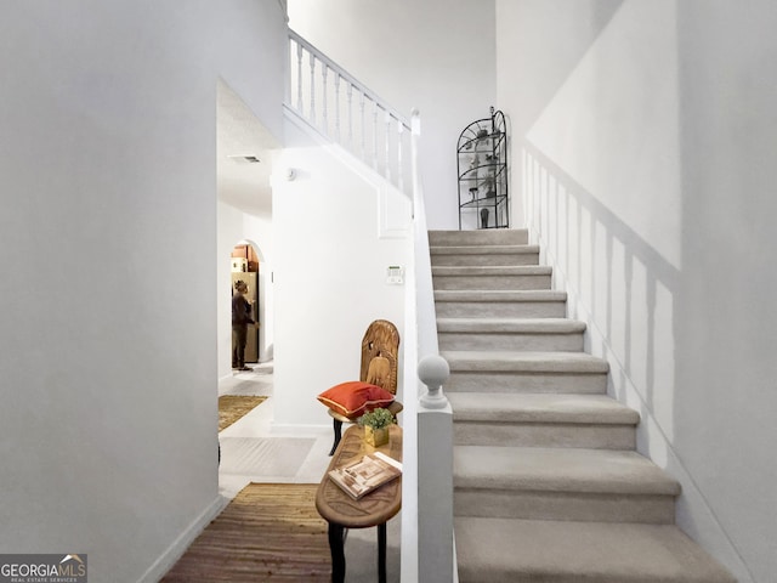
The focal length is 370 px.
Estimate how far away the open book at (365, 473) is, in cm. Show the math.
Edge pixels: (339, 488), (395, 460)
Actual span ≈ 29.0 cm
Apparent span = √((395 - 339)² + (488 - 460)²) = 63 px
Depth = focal length · actual span / apparent span = 370 · 29.0 / 63 = 170.3 cm
